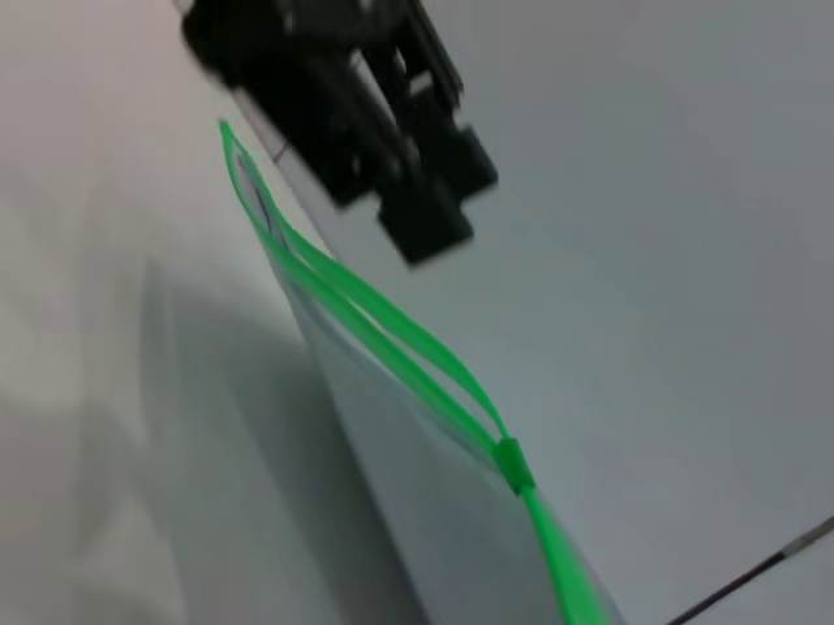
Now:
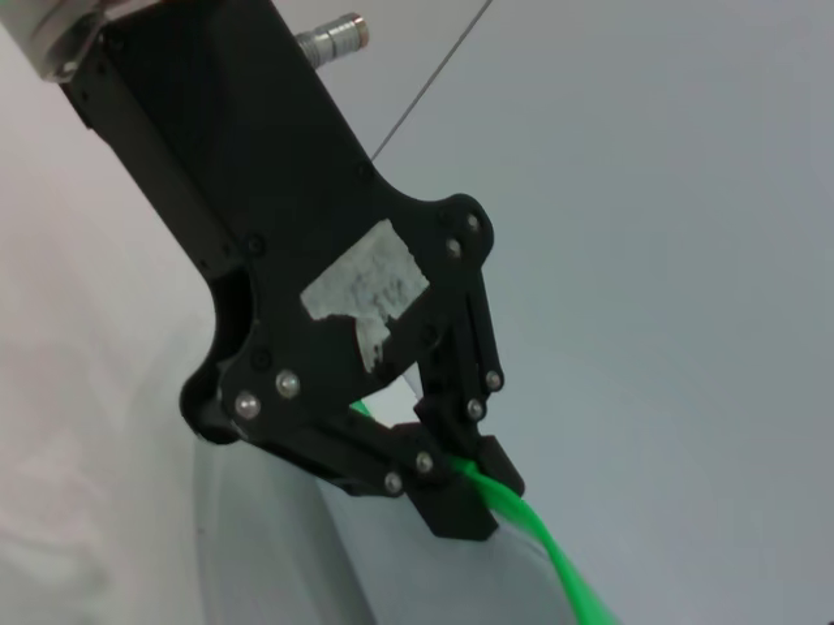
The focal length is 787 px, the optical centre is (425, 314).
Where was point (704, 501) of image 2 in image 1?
[660, 434]
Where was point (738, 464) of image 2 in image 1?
[698, 398]
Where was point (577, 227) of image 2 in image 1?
[557, 156]
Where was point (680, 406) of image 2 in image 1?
[646, 340]
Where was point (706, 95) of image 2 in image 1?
[700, 29]
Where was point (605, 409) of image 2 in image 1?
[569, 341]
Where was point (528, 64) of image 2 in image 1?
out of view
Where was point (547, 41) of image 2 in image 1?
out of view
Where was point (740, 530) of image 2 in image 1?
[694, 462]
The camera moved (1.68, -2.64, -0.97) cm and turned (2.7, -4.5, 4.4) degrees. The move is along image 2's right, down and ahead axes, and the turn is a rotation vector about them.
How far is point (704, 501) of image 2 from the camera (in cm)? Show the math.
Match in image 1: (660, 434)
Lens distortion: small
Without the rotation = (660, 434) rotated by (-2.7, 4.5, -4.4) degrees = (742, 455)
Disparity in y = 455 - 501 = -46 px
Pixels from centre = 455 - 314 = 141 px
Depth = (focal length · move down - pixels from centre · move ahead) / disparity = (787 · (-2.64) - 141 · (-0.97)) / (-46) = (-2077.68 - (-136.77)) / (-46) = -1940.91 / (-46) = 42.2 cm
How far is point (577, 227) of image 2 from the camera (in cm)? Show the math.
Match in image 1: (557, 156)
Lens distortion: small
Without the rotation = (557, 156) rotated by (-2.7, 4.5, -4.4) degrees = (609, 180)
Disparity in y = 180 - 227 = -47 px
Pixels from centre = 180 - 314 = -134 px
Depth = (focal length · move down - pixels from centre · move ahead) / disparity = (787 · (-2.64) - (-134) · (-0.97)) / (-47) = (-2077.68 - 129.98) / (-47) = -2207.66 / (-47) = 47.0 cm
